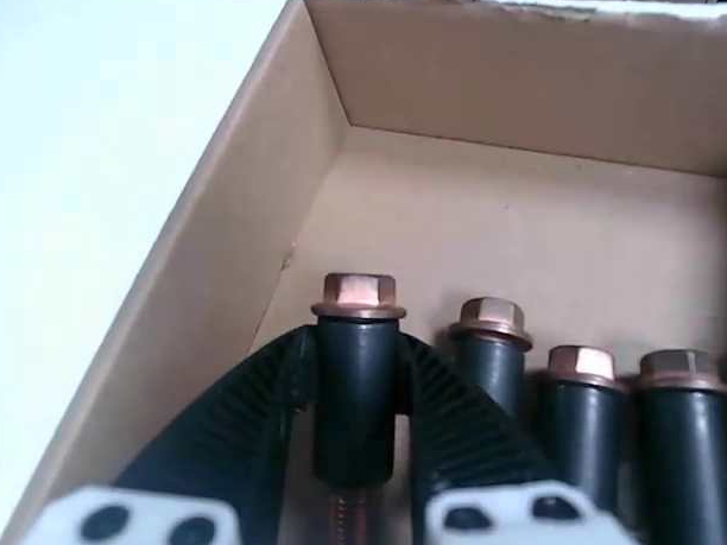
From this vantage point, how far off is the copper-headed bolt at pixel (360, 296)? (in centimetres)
Approximately 12.1 centimetres.
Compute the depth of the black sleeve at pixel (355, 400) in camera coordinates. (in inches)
Approximately 4.6 inches.
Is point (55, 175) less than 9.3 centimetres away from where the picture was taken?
No.
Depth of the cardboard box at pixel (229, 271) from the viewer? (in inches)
Approximately 5.4 inches.
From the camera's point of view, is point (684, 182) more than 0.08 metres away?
Yes.
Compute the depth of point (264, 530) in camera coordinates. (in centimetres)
Approximately 8.6 centimetres.
